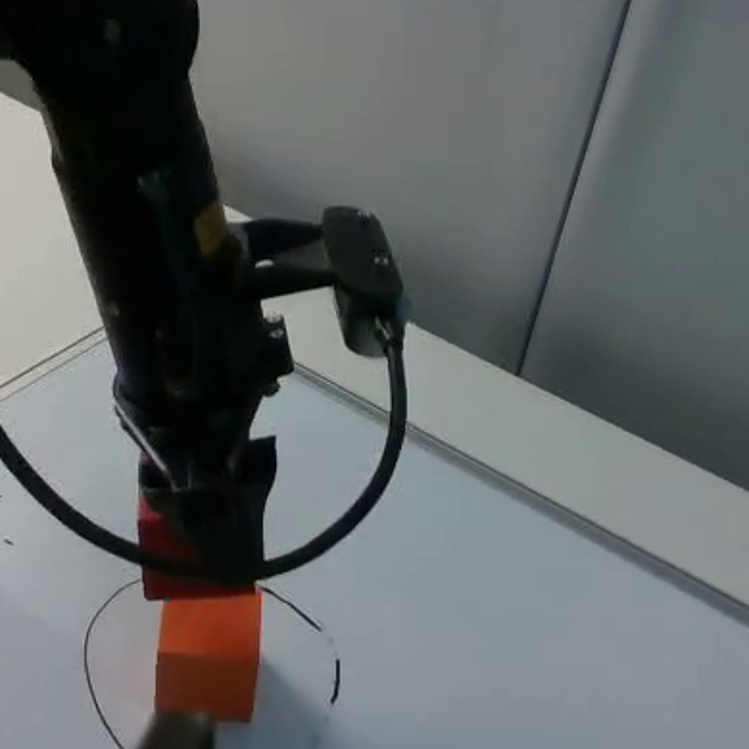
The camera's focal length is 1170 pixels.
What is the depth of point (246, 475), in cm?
46.3
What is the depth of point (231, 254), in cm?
41.4
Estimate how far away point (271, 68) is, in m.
0.926
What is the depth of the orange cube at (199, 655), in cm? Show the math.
Actual span: about 4.6 cm
Edge pixels: (158, 655), (258, 655)
Apparent span = 258 - 158 = 100 px
Distance = focal length * actual span / apparent span = 1170 * 4.6 / 100 = 53.8 cm
